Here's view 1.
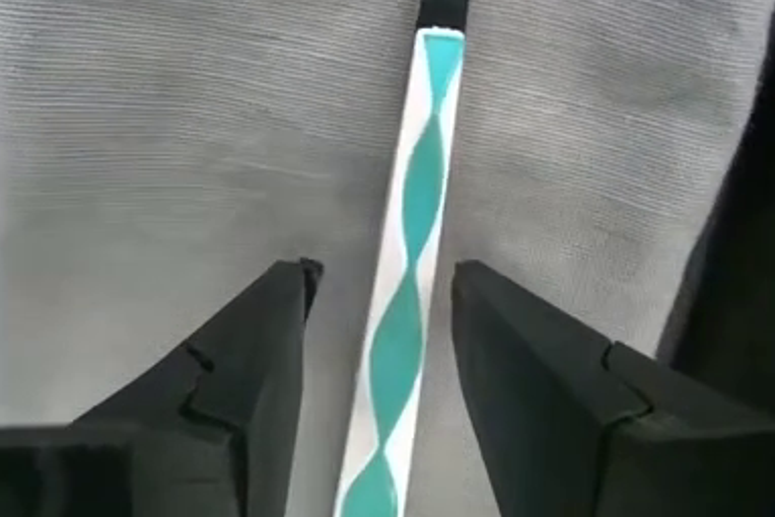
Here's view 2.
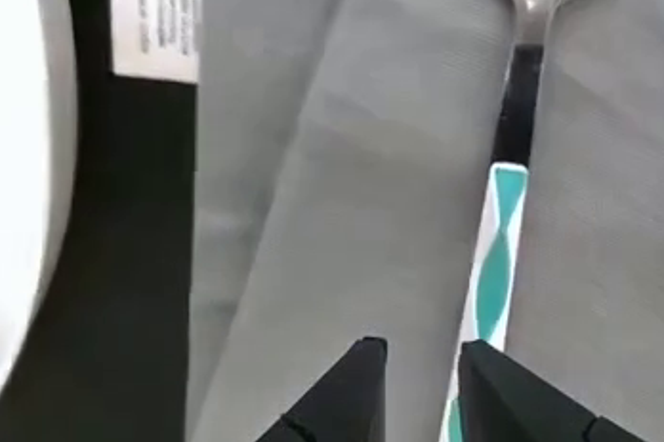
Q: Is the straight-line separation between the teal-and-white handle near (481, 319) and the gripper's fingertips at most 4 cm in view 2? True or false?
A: true
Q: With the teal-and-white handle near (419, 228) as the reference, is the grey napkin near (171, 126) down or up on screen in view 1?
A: up
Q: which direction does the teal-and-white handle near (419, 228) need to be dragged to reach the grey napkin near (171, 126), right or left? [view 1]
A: left
